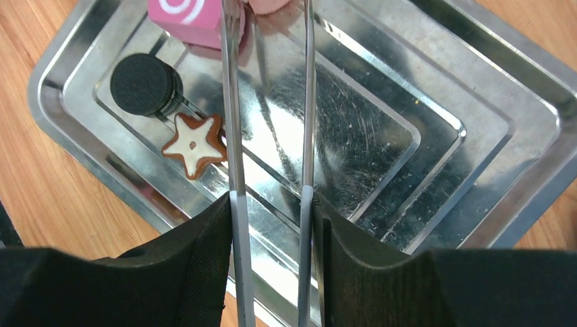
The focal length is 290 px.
[request] which way must the star travel sideways to end up centred in the photo?
[reply] right
[request] I need the image direction: is the tray at pixel (x=446, y=166) up or down from the black disc in this shot?
[reply] down
[request] Which way does the star have to go in the picture to reach the black disc? Up or down?
[reply] up
[request] To reach the black disc, does the tray at pixel (x=446, y=166) need to go left or right, judging by the image?
[reply] left
[request] Would you say the black disc is narrower than 0.1 m?
[reply] yes
